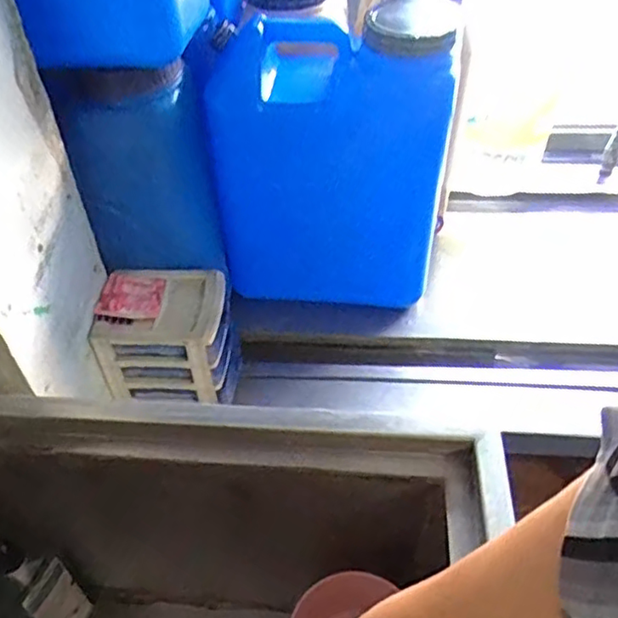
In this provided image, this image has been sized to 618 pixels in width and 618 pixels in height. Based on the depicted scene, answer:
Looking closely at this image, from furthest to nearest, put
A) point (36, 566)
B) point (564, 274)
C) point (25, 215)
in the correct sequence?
1. point (564, 274)
2. point (36, 566)
3. point (25, 215)

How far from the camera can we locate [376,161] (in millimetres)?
948

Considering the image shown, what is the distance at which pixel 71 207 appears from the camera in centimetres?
77.0

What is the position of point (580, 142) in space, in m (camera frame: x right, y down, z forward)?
(0.655, -0.402, 1.557)

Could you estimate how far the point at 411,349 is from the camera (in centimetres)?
109.2

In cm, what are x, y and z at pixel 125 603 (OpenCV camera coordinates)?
(-26.7, 43.0, 88.6)

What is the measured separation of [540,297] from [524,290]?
38mm

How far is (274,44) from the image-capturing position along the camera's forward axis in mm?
838

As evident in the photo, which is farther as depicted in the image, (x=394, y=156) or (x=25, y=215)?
(x=394, y=156)

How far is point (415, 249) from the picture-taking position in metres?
1.052

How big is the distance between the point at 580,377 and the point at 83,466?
0.732 meters

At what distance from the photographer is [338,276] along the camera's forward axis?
1051 millimetres

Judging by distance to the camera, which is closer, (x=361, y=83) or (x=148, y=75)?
(x=148, y=75)

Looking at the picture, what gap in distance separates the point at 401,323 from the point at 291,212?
0.894 feet

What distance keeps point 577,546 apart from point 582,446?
0.735 metres

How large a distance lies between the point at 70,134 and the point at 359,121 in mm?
389

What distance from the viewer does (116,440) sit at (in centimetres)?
61.6

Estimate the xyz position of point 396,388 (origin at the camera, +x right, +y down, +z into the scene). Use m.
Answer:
(0.133, 0.122, 0.951)

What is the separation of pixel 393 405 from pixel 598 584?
28.81 inches

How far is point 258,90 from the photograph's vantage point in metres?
0.841

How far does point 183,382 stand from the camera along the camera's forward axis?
0.888 m

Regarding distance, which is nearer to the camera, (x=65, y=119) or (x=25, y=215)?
(x=25, y=215)

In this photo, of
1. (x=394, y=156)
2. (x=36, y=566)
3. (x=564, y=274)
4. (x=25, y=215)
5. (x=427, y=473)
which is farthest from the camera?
(x=564, y=274)
